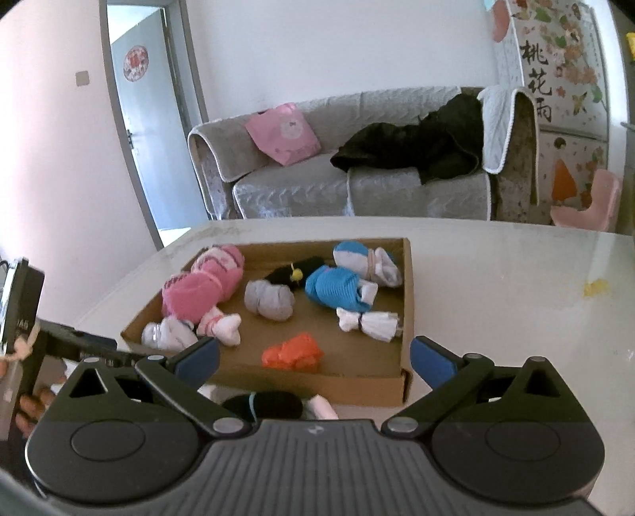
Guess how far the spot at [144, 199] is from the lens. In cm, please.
149.7 cm

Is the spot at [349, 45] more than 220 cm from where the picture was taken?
no

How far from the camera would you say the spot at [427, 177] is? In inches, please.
41.5 in

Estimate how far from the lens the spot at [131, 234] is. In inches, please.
56.7 in

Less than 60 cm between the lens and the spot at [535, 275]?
yes

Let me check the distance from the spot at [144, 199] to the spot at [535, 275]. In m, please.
1.807 m

